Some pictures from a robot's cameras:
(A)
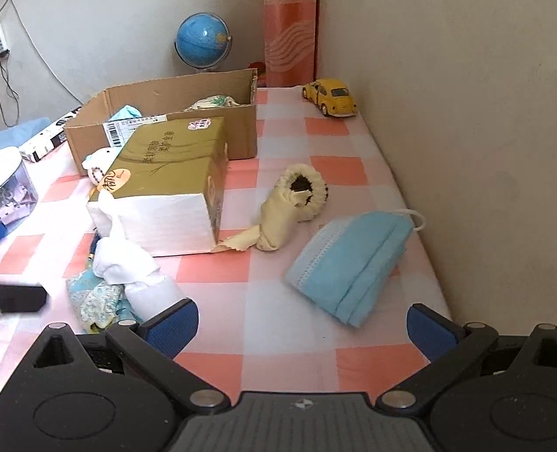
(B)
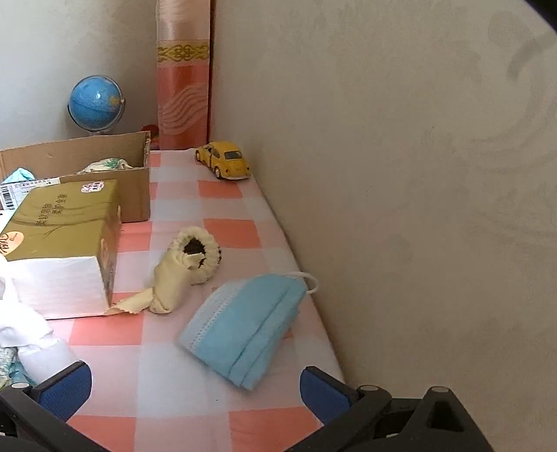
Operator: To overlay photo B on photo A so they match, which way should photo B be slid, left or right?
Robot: Right
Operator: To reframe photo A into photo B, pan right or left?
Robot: Right
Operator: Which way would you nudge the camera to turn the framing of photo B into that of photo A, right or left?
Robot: Left
